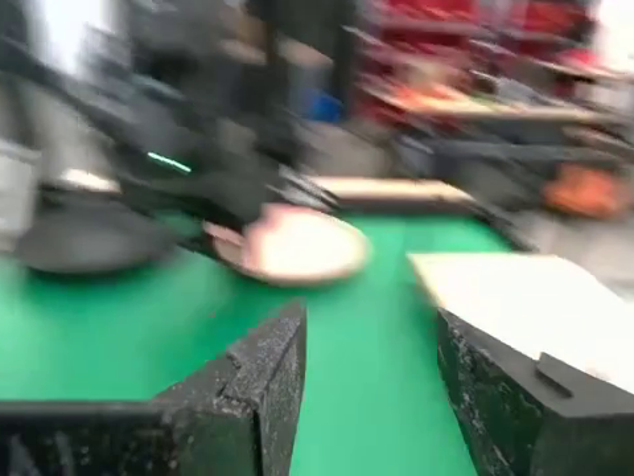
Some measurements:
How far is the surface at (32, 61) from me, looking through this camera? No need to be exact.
Roughly 54 cm

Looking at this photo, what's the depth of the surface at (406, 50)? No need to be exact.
Roughly 344 cm

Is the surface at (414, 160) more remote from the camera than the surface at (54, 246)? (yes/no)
Yes

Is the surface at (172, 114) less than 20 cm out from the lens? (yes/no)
No

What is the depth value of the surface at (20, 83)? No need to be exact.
Roughly 54 cm

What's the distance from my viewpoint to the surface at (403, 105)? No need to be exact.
Roughly 267 cm

